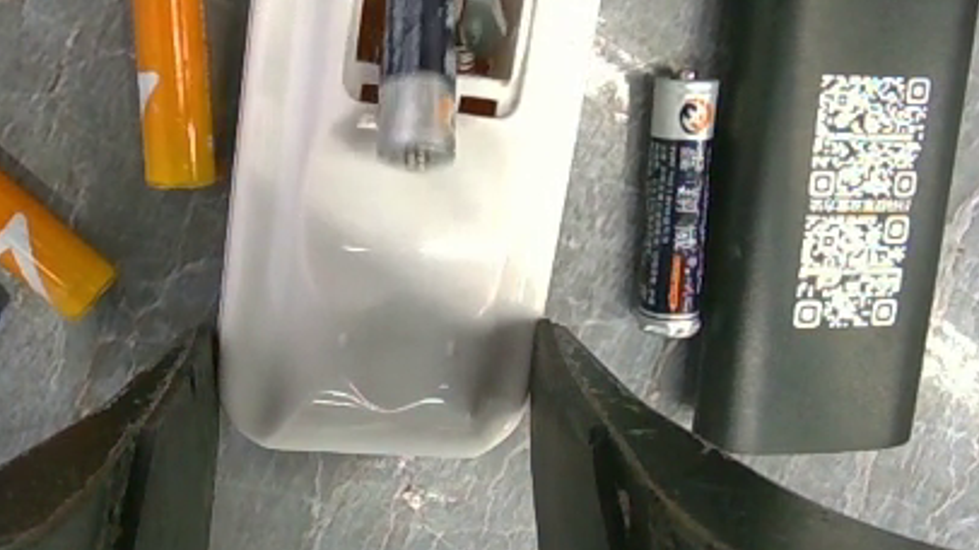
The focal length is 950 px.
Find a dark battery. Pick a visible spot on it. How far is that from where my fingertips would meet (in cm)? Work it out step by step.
Where the fingertips would meet: at (376, 355), depth ≈ 14.9 cm
Dark battery: at (669, 278), depth ≈ 15.3 cm
Forward = object depth - fingertip depth = 15.3 - 14.9 = 0.4 cm
Right of the fingertips ≈ 4.7 cm
Down from the fingertips ≈ -1.2 cm
Distance = √(forward² + right² + down²) = √(0.4² + 4.7² + (-1.2)²) = 4.9 cm
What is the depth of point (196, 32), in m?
0.135
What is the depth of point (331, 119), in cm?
13.0
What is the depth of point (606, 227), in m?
0.159
